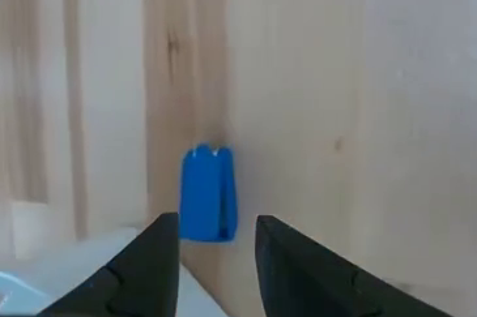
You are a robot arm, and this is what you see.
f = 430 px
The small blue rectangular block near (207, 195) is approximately 0.9 inches in width.
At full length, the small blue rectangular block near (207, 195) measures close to 1.6 inches.
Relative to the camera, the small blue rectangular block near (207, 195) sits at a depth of 6.6 inches.
